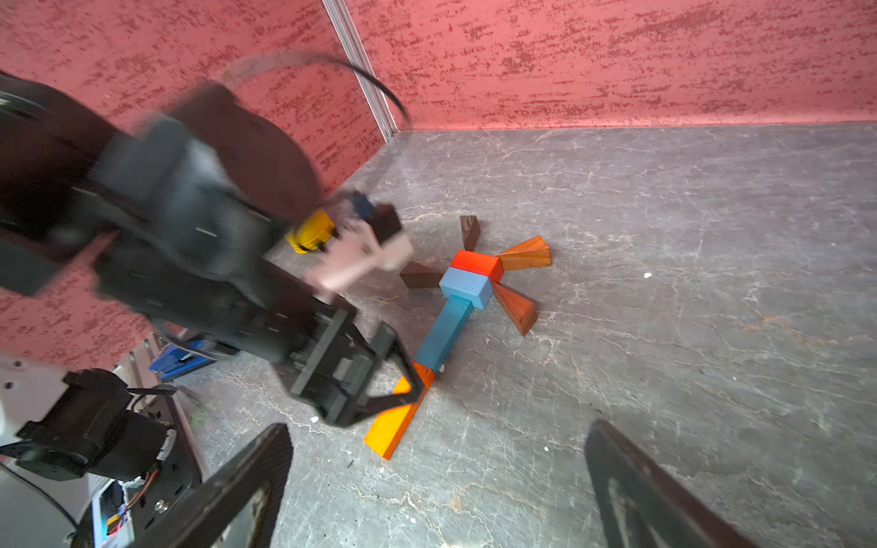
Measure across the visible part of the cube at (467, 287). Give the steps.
Real span: about 6.5 cm
Edges: (442, 278), (491, 296)
Span in the image = sqrt((491 - 442)^2 + (296 - 278)^2) = 52 px
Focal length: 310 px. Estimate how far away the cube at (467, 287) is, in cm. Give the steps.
Distance = focal length * real span / span in the image = 310 * 6.5 / 52 = 38.8 cm
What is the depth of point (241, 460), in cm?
7.4
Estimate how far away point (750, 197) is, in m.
0.34
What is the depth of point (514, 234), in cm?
43.9
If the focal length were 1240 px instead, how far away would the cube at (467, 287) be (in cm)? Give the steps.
Distance = focal length * real span / span in the image = 1240 * 6.5 / 52 = 155.0 cm
